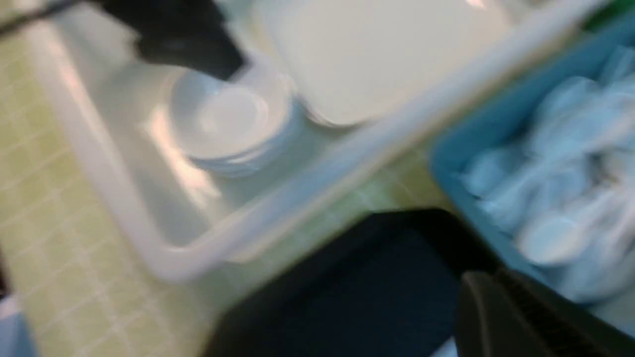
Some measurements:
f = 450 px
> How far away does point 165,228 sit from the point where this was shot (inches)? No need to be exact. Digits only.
14
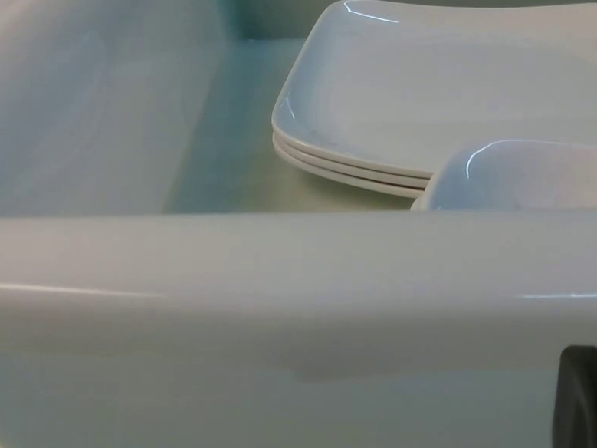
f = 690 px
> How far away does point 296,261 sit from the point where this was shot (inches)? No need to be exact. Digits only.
5
